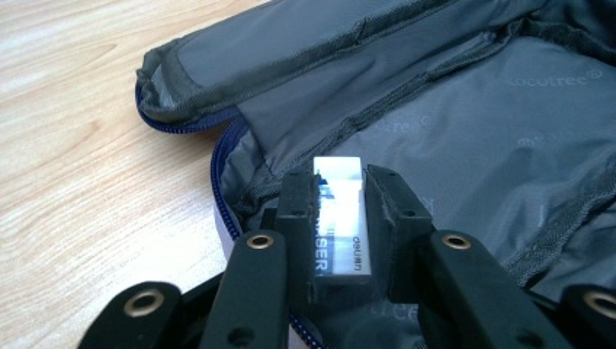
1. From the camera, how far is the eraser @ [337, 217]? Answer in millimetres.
99
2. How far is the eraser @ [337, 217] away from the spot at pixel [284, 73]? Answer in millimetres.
68
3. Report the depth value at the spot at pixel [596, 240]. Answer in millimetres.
115
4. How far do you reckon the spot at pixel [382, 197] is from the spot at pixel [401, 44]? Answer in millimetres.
99
